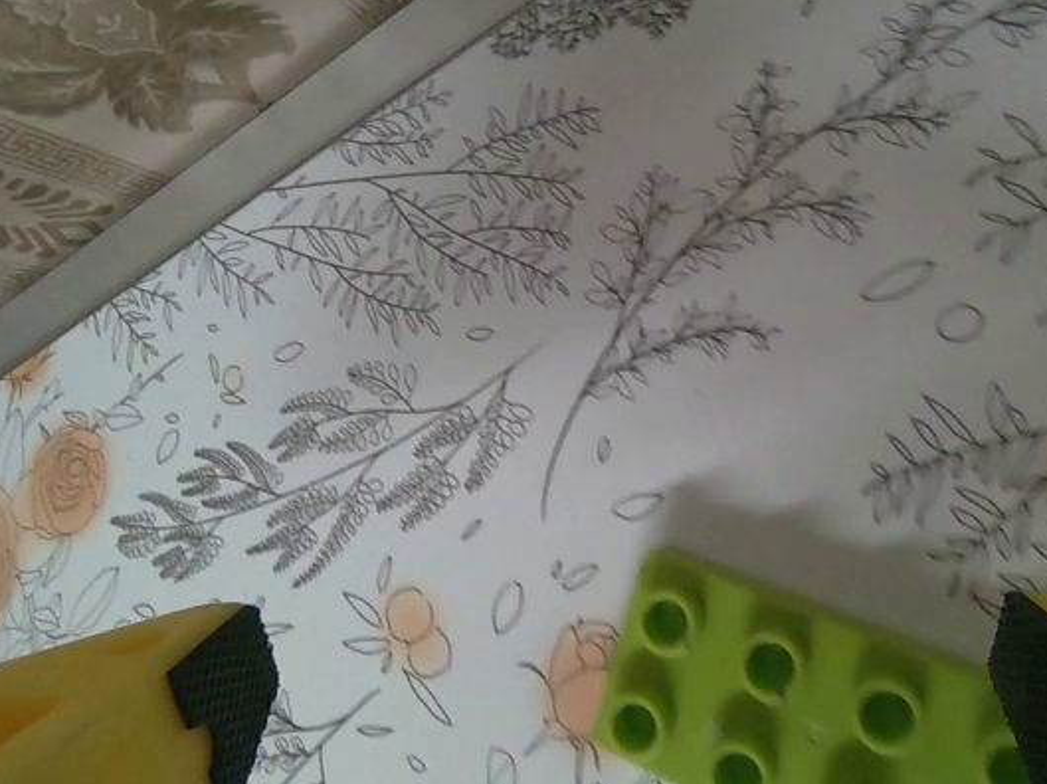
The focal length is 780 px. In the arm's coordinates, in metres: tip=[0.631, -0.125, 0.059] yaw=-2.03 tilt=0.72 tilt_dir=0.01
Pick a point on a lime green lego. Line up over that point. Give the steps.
Lime green lego: pixel (764, 701)
Where the gripper would land: (705, 599)
Gap right in the picture ≈ 0.009 m
Gap up in the picture ≈ -0.014 m
Picture right, in the arm's axes = (cos(yaw), sin(yaw)) = (cos(-2.03), sin(-2.03)) = (-0.443, -0.896)
Picture up, in the arm's axes = (-sin(yaw), cos(yaw)) = (0.896, -0.443)
Move = gap right × picture right + gap up × picture up = 0.009 × (-0.443, -0.896) + (-0.014) × (0.896, -0.443) = (-0.017, -0.002) m
New position = tip + move = (0.631, -0.125) + (-0.017, -0.002) = (0.614, -0.127) m
Distance to move = √((-0.017)² + (-0.002)²) = 0.017 m
Lined up before moving (within 0.02 m)? 0.017 < 0.02, so yes
